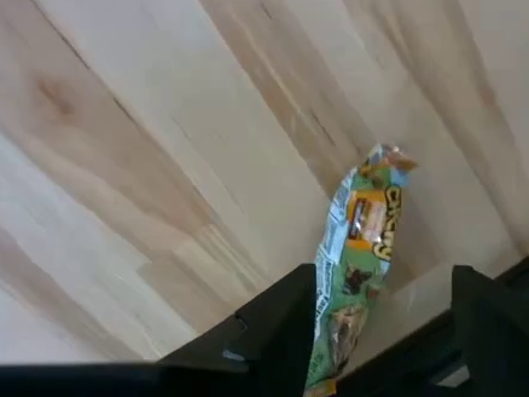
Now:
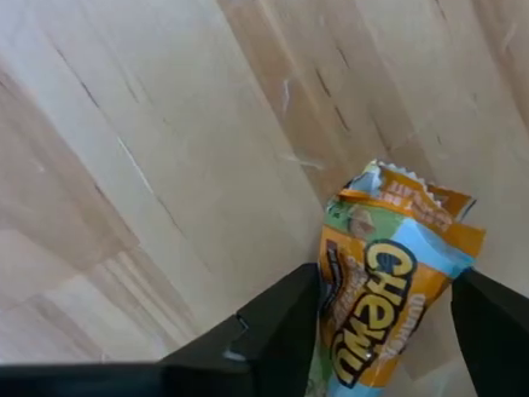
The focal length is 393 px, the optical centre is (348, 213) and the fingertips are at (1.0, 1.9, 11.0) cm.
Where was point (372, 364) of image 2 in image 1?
[369, 280]
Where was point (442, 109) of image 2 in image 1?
[391, 123]
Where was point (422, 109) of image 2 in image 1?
[378, 125]
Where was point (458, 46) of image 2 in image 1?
[395, 84]
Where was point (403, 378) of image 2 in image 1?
[387, 292]
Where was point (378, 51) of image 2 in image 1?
[342, 90]
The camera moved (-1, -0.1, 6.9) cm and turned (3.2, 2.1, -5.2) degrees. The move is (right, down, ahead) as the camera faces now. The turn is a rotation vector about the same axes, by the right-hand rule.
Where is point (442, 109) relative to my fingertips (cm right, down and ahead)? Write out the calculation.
Same point in image 1: (391, 123)
Lens distortion: small
With the camera's turn undone = (391, 123) rotated by (-3.2, -2.1, 5.2) degrees = (383, 150)
Shift in x = 383 - 442 = -59 px
Pixels from centre = 383 - 348 = 35 px
Depth = (focal length * move right - pixels from centre * move ahead) / shift = (393 * (-1) - 35 * 6.9) / (-59) = (-393 - 241.5) / (-59) = -634.5 / (-59) = 10.8 cm
Right of the camera = (x - centre x) * depth / focal length = (442 - 348) * 10.8 / 393 = 2.6 cm
Down from the camera = (y - centre y) * depth / focal length = (109 - 213) * 10.8 / 393 = -2.9 cm
From the fingertips = (right, down, depth) - fingertips = (2.6, -2.9, 10.8) - (1.0, 1.9, 11.0) = (1.6, -4.8, -0.2) cm
If I closed now, would that point be between the fingertips? no
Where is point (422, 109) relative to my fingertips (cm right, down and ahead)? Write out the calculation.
Same point in image 1: (378, 125)
Lens distortion: small
With the camera's turn undone = (378, 125) rotated by (-3.2, -2.1, 5.2) degrees = (370, 150)
Shift in x = 370 - 422 = -52 px
Pixels from centre = 370 - 348 = 22 px
Depth = (focal length * move right - pixels from centre * move ahead) / shift = (393 * (-1) - 22 * 6.9) / (-52) = (-393 - 151.8) / (-52) = -544.8 / (-52) = 10.5 cm
Right of the camera = (x - centre x) * depth / focal length = (422 - 348) * 10.5 / 393 = 2.0 cm
Down from the camera = (y - centre y) * depth / focal length = (109 - 213) * 10.5 / 393 = -2.8 cm
From the fingertips = (right, down, depth) - fingertips = (2.0, -2.8, 10.5) - (1.0, 1.9, 11.0) = (1.0, -4.7, -0.5) cm
If I closed now, would that point be between the fingertips? no
